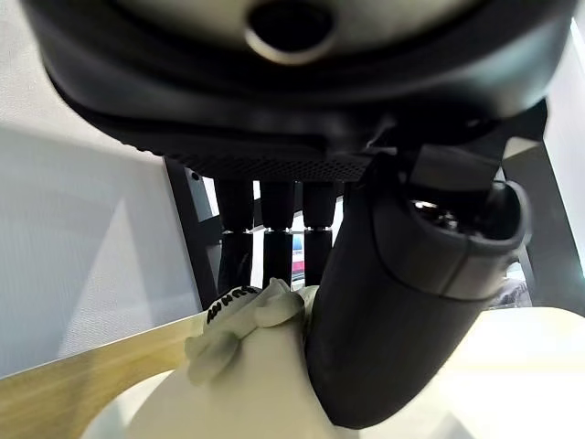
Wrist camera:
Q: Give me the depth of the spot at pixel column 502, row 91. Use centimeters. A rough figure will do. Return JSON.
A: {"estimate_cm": 5}
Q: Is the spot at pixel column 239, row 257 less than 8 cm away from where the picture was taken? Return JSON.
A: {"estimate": false}
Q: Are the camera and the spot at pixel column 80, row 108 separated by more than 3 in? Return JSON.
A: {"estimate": false}
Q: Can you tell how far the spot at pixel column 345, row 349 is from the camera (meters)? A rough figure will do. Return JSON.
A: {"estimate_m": 0.06}
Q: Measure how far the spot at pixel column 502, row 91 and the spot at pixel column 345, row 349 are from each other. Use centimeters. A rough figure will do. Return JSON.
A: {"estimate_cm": 6}
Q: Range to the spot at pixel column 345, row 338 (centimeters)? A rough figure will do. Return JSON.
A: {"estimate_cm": 6}
